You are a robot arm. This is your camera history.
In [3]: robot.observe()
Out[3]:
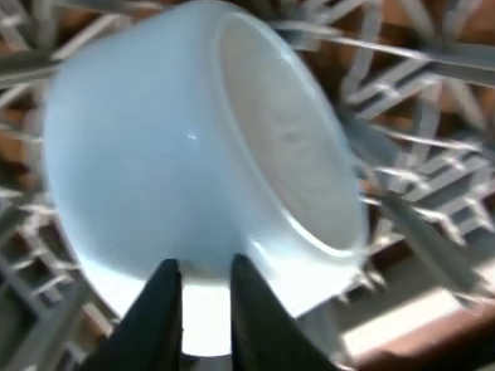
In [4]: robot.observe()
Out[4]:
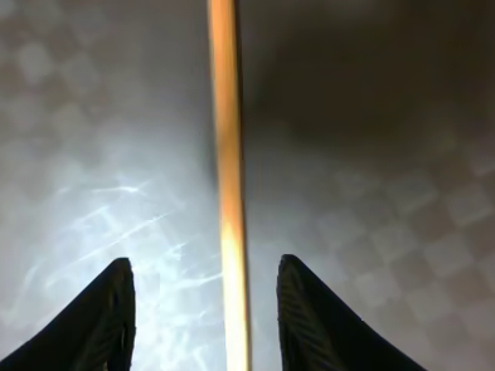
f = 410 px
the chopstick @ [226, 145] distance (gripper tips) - 5 cm
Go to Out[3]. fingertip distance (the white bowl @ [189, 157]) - 3 cm
